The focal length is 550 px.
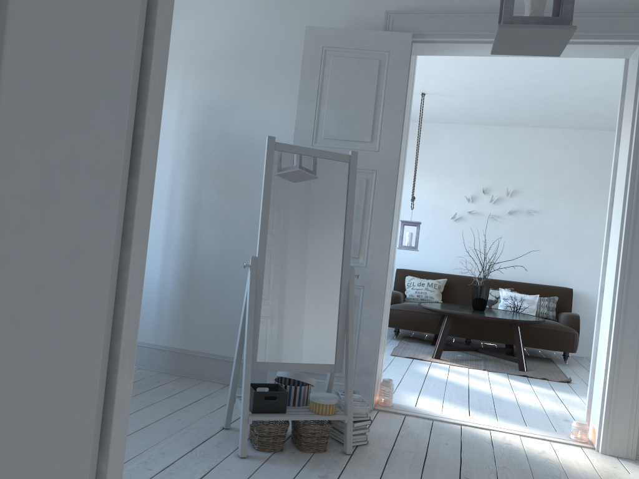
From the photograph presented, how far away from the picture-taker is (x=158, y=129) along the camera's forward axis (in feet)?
2.72

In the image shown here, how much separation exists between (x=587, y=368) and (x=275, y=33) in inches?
189

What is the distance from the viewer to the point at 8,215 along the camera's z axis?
0.58 meters

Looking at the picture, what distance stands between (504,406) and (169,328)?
7.96 ft

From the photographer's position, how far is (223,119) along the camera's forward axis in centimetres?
380

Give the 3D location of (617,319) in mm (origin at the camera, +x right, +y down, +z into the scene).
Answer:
(1666, 391, 3093)

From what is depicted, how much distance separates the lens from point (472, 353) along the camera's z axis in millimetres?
6102

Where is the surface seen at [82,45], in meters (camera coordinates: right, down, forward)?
(-0.28, -0.24, 0.66)

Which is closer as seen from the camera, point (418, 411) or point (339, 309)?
point (339, 309)

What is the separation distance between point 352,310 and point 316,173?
0.72m

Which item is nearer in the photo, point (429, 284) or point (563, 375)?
point (563, 375)

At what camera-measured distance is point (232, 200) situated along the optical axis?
376cm

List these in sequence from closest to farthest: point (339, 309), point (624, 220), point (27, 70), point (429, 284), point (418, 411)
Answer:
point (27, 70)
point (339, 309)
point (624, 220)
point (418, 411)
point (429, 284)

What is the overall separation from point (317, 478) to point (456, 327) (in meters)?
4.21

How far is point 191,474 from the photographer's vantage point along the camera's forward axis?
7.36ft

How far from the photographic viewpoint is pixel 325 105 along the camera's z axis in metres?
3.45

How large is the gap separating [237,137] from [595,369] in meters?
2.73

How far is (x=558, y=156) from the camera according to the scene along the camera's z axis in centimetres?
695

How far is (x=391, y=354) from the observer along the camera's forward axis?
216 inches

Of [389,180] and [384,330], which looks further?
[384,330]

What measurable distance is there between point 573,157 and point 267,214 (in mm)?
5522

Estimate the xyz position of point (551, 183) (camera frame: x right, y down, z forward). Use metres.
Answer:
(2.93, -0.83, 6.96)

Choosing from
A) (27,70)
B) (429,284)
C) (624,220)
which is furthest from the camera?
(429,284)
